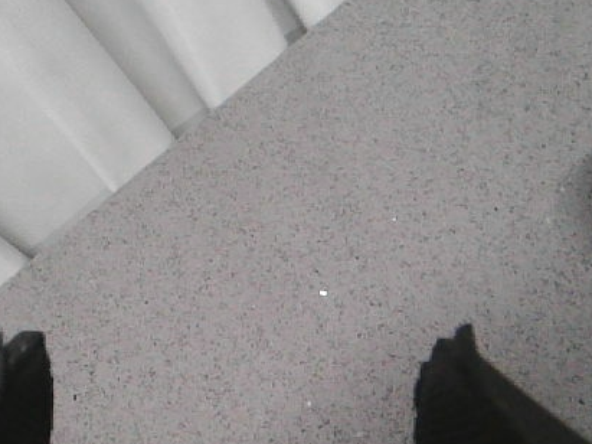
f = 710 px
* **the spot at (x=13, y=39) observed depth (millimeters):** 427
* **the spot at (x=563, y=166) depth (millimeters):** 489
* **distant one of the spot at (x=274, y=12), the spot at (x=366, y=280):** spot at (x=274, y=12)
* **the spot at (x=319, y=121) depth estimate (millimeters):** 565
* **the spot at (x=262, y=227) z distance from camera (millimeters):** 526
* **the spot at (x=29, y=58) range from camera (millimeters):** 442
